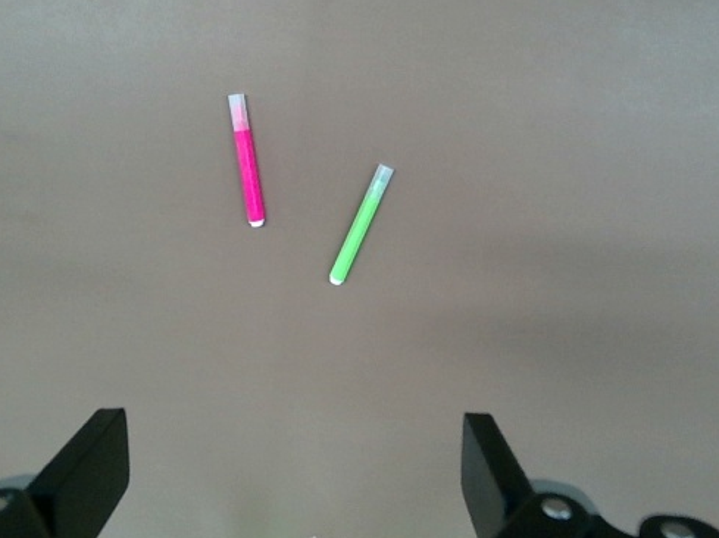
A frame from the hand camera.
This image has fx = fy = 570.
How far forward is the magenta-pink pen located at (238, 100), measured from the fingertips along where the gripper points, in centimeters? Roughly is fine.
Approx. 41 cm
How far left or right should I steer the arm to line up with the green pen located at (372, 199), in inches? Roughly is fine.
Right 2 in
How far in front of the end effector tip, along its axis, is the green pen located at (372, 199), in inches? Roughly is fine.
Approx. 16 in
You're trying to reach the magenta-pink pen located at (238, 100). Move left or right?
Left
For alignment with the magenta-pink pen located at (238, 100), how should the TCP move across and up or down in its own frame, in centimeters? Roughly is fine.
Left 8 cm / up 13 cm
